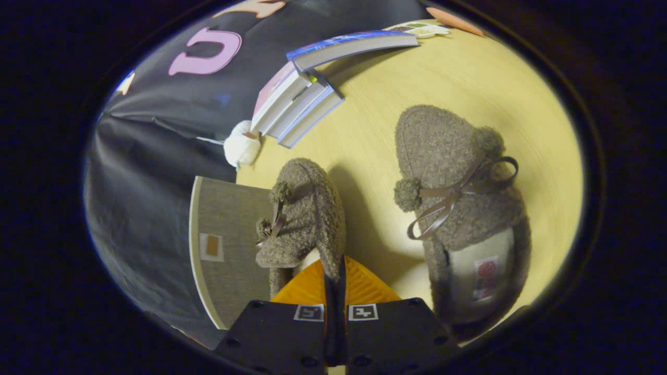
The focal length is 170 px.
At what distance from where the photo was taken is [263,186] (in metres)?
0.406

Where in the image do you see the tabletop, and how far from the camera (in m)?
(417, 88), 0.176 m

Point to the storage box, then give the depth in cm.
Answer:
[224, 245], 17.0 cm

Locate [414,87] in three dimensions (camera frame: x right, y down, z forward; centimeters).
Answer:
(11.0, -17.5, 18.0)

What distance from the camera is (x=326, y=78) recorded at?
1.083 feet

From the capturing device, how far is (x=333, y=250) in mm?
119

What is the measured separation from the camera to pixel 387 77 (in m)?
0.212

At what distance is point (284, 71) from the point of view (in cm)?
29.4

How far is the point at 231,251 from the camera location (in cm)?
17.2

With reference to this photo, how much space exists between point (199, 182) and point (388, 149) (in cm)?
26.6

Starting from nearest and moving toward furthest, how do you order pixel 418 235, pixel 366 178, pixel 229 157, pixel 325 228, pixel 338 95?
1. pixel 325 228
2. pixel 418 235
3. pixel 366 178
4. pixel 338 95
5. pixel 229 157

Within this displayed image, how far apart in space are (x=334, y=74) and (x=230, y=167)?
719 mm

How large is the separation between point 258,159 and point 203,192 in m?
0.322

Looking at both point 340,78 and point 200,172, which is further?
point 200,172

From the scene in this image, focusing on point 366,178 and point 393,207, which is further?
point 366,178

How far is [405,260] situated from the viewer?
15.6cm

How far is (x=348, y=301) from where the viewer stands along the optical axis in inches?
3.01

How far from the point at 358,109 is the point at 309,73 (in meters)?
0.133

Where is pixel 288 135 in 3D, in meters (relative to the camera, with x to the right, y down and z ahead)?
(-0.098, -0.137, 0.316)
